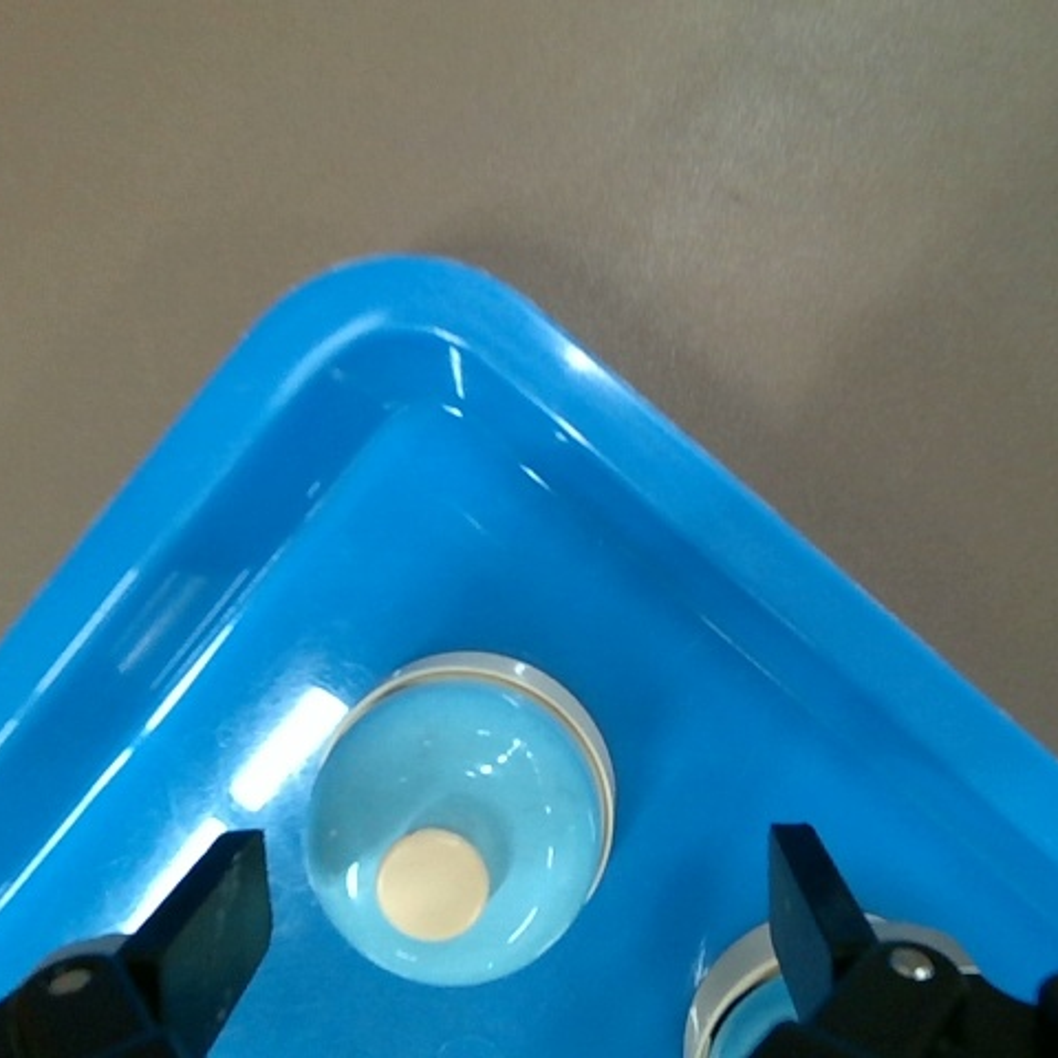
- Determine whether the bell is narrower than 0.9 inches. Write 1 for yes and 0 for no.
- 0
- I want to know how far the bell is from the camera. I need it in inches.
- 6.1 inches
